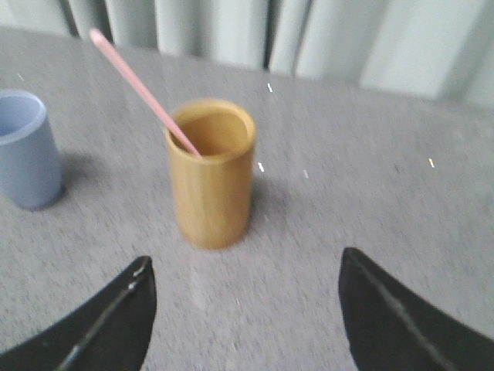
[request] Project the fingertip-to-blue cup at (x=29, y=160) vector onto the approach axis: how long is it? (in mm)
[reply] 247
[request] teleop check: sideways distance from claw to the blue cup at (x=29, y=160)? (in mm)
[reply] left: 209
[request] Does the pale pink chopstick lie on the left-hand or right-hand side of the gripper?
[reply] left
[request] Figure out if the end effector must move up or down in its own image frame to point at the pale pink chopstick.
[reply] up
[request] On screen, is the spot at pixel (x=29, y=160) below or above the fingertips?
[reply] above
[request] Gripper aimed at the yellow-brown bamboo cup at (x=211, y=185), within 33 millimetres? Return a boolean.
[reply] false
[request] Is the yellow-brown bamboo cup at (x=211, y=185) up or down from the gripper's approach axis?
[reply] down
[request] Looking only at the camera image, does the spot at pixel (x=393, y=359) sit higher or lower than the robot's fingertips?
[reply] lower
